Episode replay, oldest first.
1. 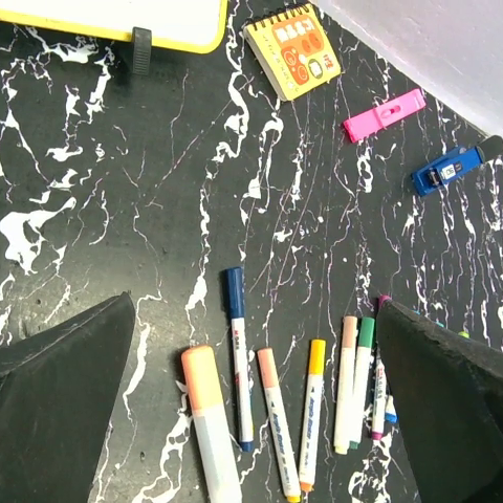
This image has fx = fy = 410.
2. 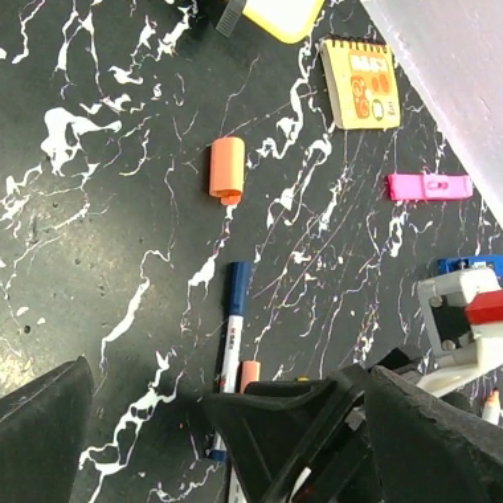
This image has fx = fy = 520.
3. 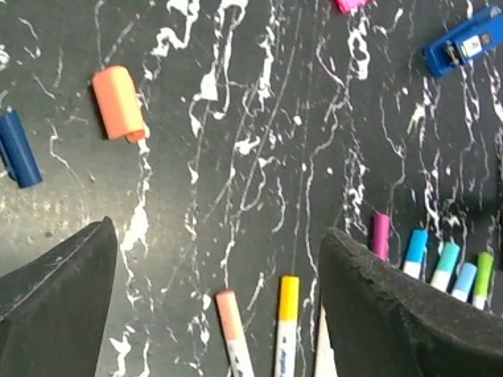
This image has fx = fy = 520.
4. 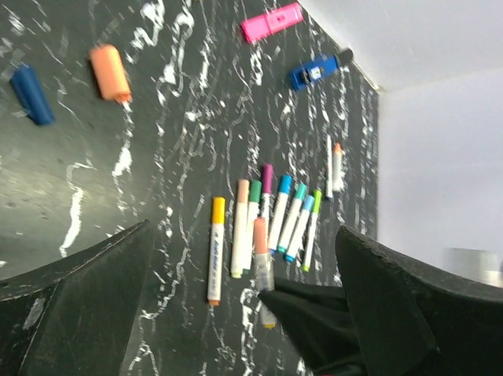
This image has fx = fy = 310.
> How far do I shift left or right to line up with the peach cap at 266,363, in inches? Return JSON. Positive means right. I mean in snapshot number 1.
{"right_in": 0.3}
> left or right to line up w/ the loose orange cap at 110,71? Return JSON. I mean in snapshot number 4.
{"answer": "left"}
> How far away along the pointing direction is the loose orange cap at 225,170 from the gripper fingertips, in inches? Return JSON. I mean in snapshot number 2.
{"answer_in": 8.7}
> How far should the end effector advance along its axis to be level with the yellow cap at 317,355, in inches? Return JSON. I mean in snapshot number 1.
{"answer_in": 3.3}
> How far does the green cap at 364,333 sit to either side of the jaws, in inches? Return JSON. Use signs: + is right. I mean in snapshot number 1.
{"right_in": 4.2}
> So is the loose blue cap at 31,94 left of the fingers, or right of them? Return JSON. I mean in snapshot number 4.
{"answer": "left"}
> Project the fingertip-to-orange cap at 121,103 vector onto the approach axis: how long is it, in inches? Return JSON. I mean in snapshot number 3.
{"answer_in": 5.5}
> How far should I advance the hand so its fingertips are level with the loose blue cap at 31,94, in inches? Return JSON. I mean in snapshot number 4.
{"answer_in": 4.3}
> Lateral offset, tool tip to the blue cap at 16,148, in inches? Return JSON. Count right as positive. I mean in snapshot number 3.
{"right_in": -4.2}
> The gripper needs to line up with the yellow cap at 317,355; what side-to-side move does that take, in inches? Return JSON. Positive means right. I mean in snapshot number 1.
{"right_in": 2.1}
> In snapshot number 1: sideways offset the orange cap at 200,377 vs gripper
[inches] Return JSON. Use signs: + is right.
{"right_in": -1.5}
